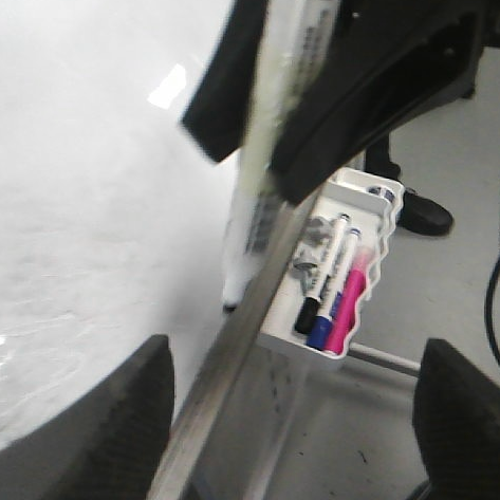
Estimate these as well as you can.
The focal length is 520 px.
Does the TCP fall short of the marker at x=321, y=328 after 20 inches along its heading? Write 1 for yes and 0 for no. 0
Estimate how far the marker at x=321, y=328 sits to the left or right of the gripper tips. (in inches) Right by 1.1 inches
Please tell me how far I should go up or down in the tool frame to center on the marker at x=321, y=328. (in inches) Down by 6.7 inches
